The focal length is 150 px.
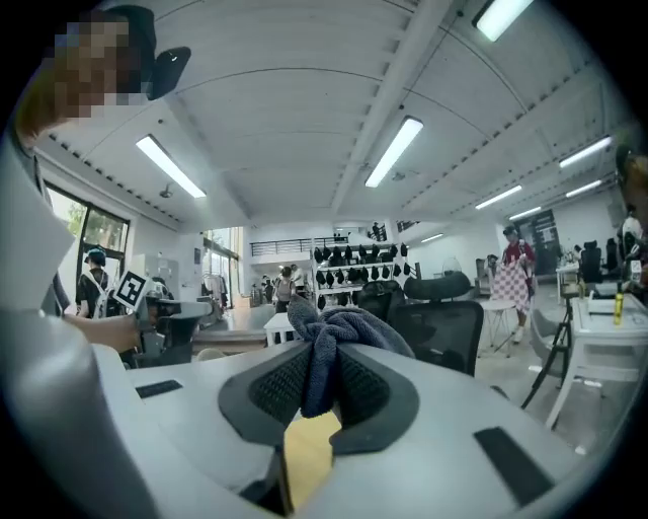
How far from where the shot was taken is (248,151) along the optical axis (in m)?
1.602

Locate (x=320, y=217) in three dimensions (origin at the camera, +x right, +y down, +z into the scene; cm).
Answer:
(-8.7, -108.0, 349.9)

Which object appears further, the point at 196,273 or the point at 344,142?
the point at 196,273

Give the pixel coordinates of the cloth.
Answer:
[329,340]

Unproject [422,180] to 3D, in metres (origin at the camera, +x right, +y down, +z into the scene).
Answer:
(1.978, -1.655, 2.535)

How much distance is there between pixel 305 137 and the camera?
1.550 meters

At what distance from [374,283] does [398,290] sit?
643 millimetres

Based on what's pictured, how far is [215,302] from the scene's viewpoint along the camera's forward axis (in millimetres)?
3828

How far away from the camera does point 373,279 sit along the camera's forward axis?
2902 mm

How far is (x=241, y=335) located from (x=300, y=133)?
369.7cm

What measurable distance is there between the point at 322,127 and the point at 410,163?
1.597 metres

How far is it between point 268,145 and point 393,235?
3.286 meters

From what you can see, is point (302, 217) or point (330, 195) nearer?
point (330, 195)

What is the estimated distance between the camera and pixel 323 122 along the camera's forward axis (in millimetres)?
1356

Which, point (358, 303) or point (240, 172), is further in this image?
point (240, 172)

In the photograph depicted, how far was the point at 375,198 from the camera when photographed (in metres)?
3.192

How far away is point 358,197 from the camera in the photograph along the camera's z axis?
3113 millimetres

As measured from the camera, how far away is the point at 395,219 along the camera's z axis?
370.7 centimetres
